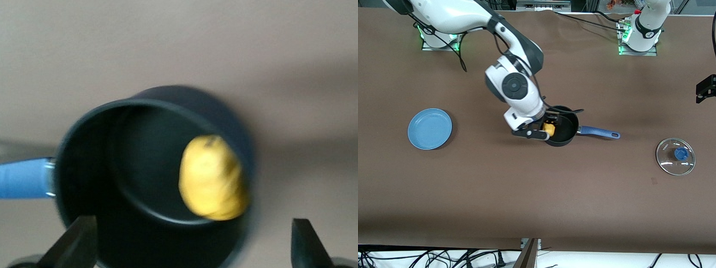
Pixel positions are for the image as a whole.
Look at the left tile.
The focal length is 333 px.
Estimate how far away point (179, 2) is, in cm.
30.5
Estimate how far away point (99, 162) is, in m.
0.329
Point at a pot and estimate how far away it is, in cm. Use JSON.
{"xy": [128, 189], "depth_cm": 35.0}
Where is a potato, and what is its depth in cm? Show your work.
Pixel: (212, 178)
Opposite edges: (200, 135), (220, 221)
Size in pixels = √((220 − 200)² + (221 − 135)²) = 88 px
Real size ≈ 7.7 cm
Depth = focal length × real size / size in pixels = 333 × 7.7 / 88 = 29.1 cm
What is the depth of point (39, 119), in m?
0.368
